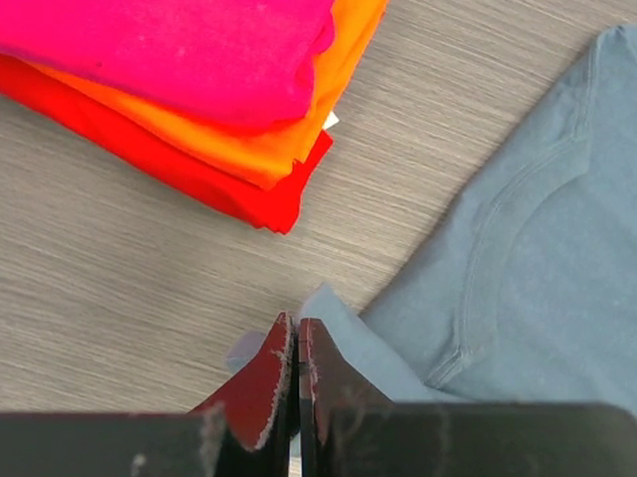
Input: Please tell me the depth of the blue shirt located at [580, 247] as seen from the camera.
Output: 40.5 centimetres
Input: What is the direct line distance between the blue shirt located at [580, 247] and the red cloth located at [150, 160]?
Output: 31.9 centimetres
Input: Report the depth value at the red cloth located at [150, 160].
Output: 28.9 centimetres
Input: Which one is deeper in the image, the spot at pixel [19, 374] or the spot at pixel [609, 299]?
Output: the spot at pixel [609, 299]
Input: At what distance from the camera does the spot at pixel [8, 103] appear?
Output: 35.9 centimetres
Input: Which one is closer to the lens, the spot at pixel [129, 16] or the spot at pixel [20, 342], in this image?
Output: the spot at pixel [129, 16]
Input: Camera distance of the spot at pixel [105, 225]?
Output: 34.9 centimetres
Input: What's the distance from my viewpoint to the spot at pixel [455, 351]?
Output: 36.7 centimetres
